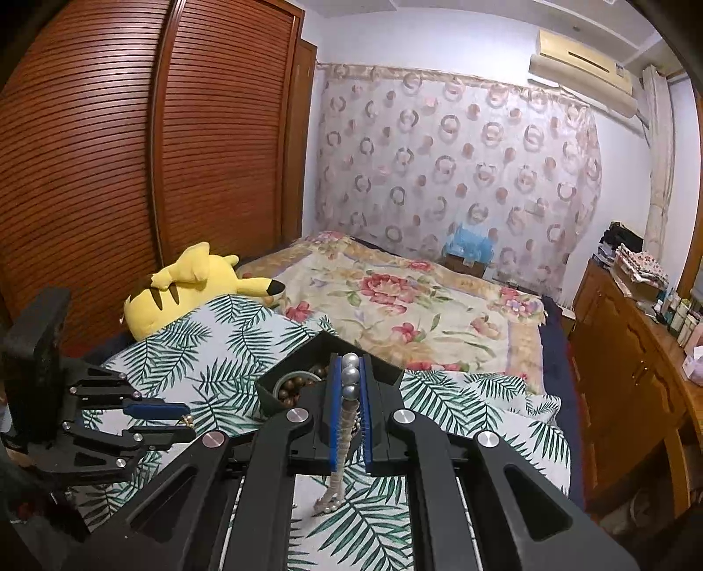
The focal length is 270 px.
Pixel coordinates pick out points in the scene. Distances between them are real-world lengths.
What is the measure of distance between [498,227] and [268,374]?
1.992 metres

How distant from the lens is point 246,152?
1049 mm

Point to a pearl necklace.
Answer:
(350, 382)

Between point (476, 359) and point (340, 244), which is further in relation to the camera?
point (340, 244)

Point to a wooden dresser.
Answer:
(637, 374)

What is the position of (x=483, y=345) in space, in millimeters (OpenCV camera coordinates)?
(490, 180, 898)

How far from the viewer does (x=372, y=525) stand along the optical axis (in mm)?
197

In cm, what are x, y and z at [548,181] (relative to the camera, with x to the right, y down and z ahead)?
(140.0, -81.3, 140.9)

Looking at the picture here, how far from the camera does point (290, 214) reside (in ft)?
4.961

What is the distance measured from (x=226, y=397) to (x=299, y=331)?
0.171 metres

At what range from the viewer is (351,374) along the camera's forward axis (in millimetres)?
106

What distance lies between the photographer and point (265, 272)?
1108mm

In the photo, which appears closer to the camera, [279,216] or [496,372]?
[496,372]

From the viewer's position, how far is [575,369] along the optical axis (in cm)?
128.8

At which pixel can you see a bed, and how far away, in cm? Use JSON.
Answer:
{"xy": [396, 299], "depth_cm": 113.8}

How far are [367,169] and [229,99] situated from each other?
1.385 m

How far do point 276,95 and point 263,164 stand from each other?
377mm

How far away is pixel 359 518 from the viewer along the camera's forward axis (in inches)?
8.03

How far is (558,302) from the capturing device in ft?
5.476

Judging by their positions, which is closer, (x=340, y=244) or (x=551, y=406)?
(x=551, y=406)
